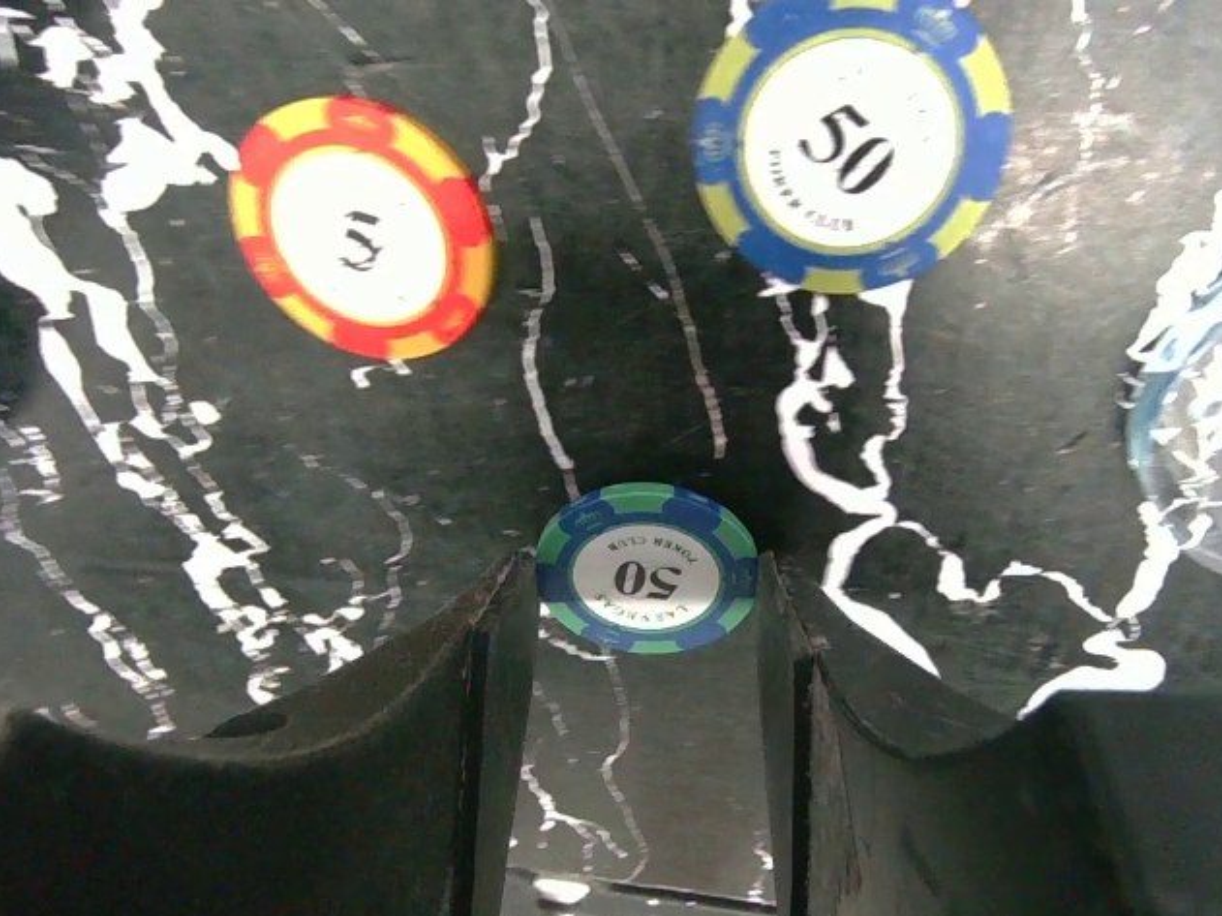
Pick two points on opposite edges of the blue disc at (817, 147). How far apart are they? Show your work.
Physical size: about 4.0 cm
Edges: (694, 147), (1008, 147)
Size in pixels = 1008 - 694 = 314 px
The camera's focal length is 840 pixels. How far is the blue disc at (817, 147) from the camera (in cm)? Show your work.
Depth = focal length * physical size / size in pixels = 840 * 4.0 / 314 = 10.7 cm
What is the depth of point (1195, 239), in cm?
11.0
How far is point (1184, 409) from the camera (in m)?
0.120
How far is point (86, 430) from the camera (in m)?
0.161
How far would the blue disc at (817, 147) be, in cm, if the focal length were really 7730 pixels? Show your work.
Depth = focal length * physical size / size in pixels = 7730 * 4.0 / 314 = 98.5 cm
